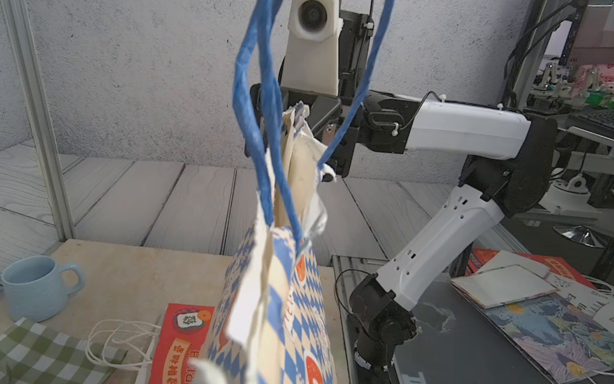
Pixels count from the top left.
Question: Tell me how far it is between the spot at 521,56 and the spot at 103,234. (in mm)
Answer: ~973 mm

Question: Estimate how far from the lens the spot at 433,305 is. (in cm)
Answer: ~78.1 cm

